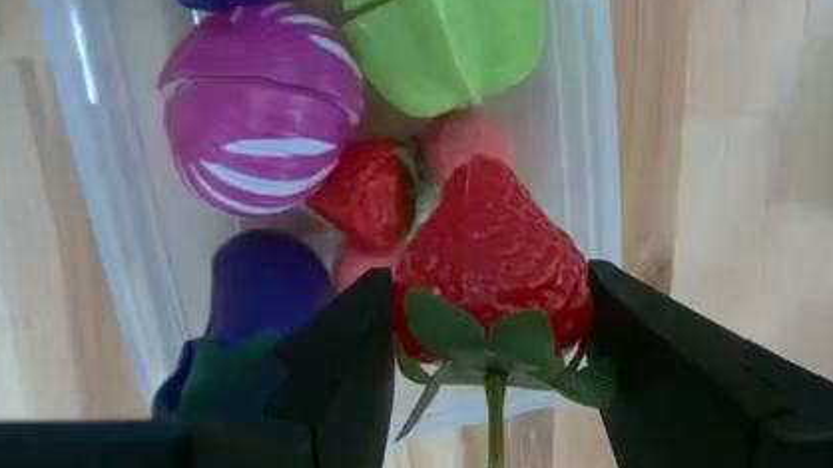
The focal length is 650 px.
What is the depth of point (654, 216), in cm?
22.5
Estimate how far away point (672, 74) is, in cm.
21.5
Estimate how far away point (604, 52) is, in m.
0.156
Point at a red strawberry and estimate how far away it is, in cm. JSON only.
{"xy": [365, 202], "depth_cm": 17.3}
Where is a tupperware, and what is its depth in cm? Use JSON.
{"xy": [551, 106], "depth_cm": 18.3}
